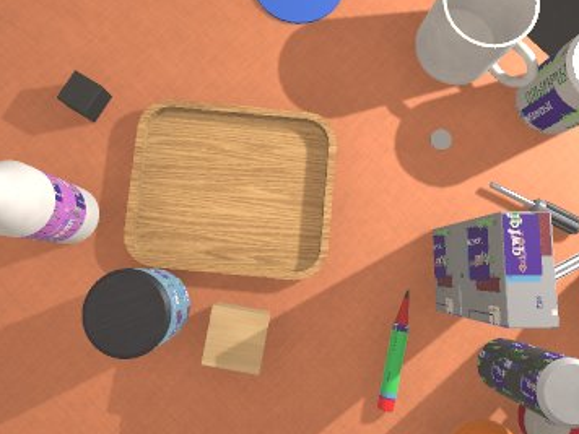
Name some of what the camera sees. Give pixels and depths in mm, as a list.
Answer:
- cube [85,96]: 545 mm
- tray [231,189]: 571 mm
- marker [394,358]: 546 mm

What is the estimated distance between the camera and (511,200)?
581 millimetres

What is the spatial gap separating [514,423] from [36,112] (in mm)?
586

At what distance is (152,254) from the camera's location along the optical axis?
22.13 inches

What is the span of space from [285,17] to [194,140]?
16.7 centimetres

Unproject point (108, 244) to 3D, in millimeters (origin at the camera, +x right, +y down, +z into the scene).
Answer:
(-188, 28, 565)

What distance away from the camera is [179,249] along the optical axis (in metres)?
0.563

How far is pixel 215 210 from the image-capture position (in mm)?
568

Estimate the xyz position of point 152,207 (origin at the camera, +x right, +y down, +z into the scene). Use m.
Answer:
(-0.143, -0.010, 0.567)

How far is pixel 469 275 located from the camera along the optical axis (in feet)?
1.541

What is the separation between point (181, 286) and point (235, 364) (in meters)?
0.092

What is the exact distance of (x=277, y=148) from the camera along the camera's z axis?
576 mm

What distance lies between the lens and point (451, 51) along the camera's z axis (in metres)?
0.524

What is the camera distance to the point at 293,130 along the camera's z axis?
579 millimetres
